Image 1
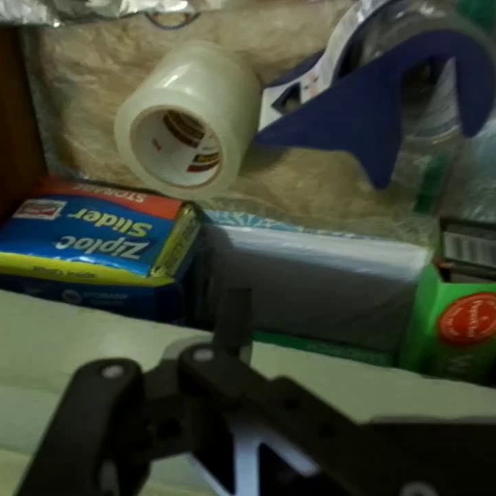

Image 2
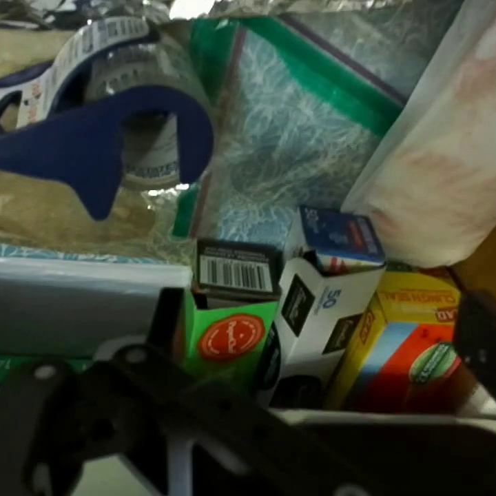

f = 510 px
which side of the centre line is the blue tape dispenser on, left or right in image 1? right
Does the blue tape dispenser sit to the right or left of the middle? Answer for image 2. left
